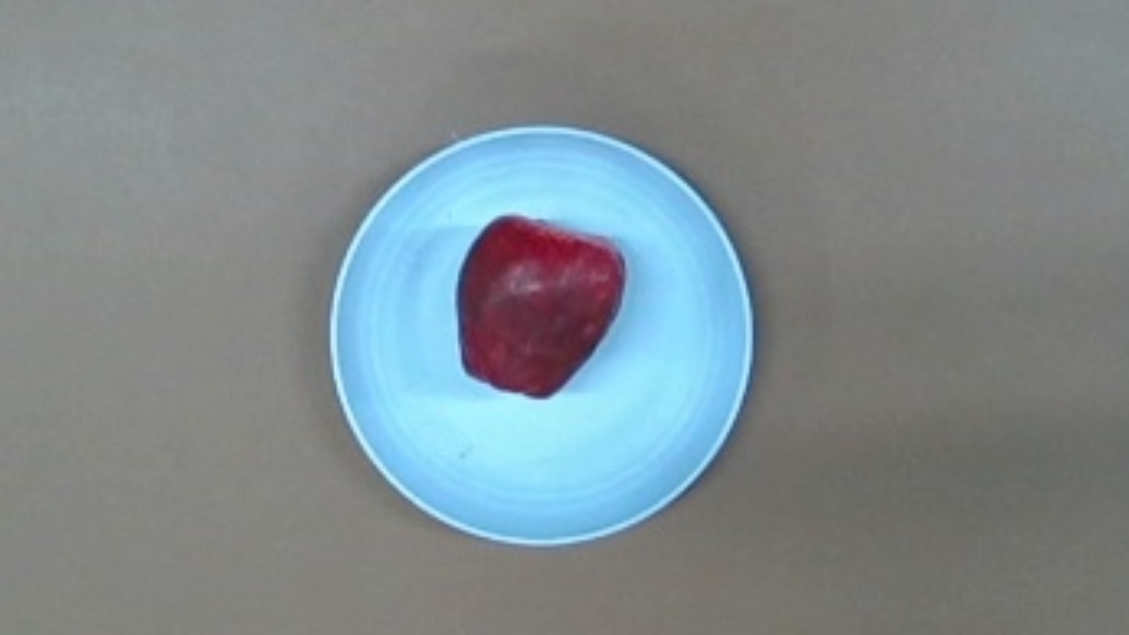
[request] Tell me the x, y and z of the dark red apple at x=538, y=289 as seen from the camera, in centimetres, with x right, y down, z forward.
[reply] (-0.7, 0.0, 55.0)
